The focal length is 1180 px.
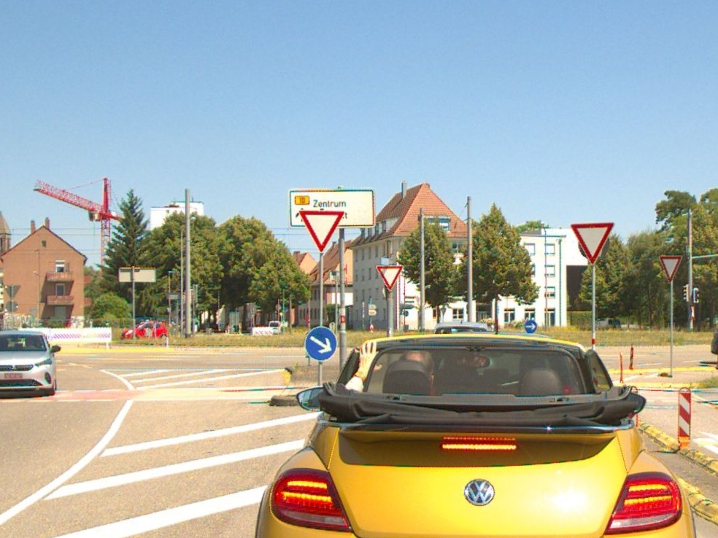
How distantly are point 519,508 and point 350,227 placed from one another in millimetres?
21546

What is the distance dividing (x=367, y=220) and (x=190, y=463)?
1314 cm

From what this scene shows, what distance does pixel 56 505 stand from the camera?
33.8ft

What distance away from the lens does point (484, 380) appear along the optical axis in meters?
5.66

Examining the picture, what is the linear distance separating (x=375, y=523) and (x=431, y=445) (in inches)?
14.9

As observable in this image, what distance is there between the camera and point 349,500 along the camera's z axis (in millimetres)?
4406

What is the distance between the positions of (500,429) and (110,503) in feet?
22.0

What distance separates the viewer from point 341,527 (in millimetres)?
4424

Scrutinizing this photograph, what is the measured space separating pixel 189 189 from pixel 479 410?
6830 cm

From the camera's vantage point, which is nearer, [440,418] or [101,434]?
[440,418]

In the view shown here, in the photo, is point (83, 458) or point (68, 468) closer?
point (68, 468)

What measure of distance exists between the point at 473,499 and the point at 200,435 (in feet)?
40.9

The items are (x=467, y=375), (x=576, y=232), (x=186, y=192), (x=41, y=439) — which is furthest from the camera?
(x=186, y=192)

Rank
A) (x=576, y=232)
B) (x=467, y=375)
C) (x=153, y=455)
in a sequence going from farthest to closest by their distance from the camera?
(x=576, y=232) > (x=153, y=455) > (x=467, y=375)

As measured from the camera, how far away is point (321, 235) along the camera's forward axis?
21469 millimetres

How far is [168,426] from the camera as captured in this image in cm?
1831

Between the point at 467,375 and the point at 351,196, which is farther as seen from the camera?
the point at 351,196

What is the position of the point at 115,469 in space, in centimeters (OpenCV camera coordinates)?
(-259, 205, 1289)

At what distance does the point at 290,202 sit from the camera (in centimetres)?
2569

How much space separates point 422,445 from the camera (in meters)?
4.47

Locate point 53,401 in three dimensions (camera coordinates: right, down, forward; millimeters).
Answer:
(-6413, 2684, 25709)

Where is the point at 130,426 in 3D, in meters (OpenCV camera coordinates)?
(-3.49, 2.31, 18.54)

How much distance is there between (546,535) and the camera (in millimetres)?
4228
